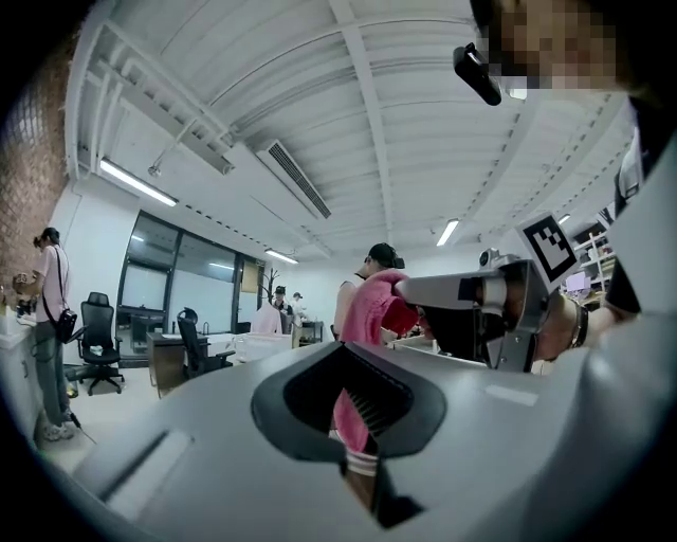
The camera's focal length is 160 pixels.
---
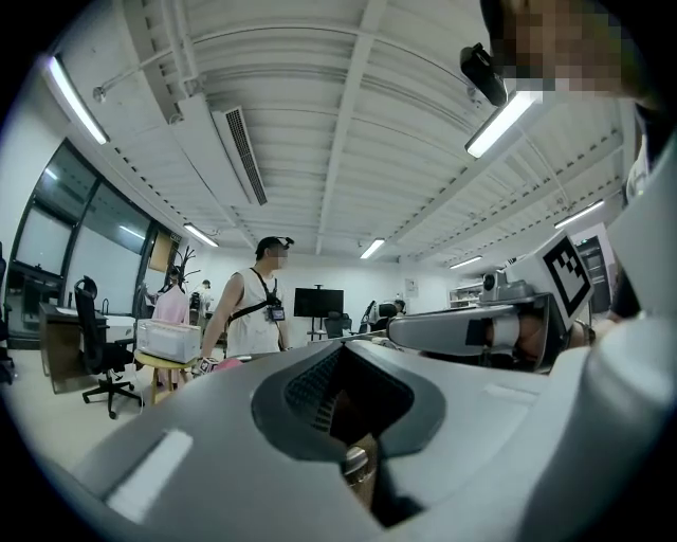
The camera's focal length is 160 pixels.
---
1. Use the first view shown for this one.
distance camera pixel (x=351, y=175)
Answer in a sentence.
From the look of it, pixel (x=351, y=175) is 2.34 m from the camera.
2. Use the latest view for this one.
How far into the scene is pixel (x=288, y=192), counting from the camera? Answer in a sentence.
From the lens, pixel (x=288, y=192) is about 2.64 m away.
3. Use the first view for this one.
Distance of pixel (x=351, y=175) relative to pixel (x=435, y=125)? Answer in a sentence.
Going straight from pixel (x=435, y=125) to pixel (x=351, y=175) covers 1.39 m.
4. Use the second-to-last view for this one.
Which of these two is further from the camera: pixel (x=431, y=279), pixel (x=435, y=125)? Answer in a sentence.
Checking pixel (x=431, y=279) against pixel (x=435, y=125), the farther from the camera turns out to be pixel (x=435, y=125).
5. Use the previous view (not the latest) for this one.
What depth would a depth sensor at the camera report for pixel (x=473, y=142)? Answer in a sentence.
Pixel (x=473, y=142) appears at a camera distance of 1.62 m.
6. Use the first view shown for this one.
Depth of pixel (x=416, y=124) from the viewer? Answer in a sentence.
From the lens, pixel (x=416, y=124) is about 1.55 m away.
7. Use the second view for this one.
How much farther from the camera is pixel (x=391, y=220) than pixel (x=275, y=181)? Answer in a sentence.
From the camera, pixel (x=391, y=220) is more distant than pixel (x=275, y=181) by 0.93 m.
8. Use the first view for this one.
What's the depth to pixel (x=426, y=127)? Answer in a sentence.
The depth at pixel (x=426, y=127) is 1.57 m.
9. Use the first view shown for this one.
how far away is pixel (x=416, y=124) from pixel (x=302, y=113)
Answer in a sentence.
Taking depth into account, pixel (x=302, y=113) and pixel (x=416, y=124) are 1.40 m apart.
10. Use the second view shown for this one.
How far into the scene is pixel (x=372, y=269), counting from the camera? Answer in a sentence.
The distance between the lens and pixel (x=372, y=269) is 5.11 m.
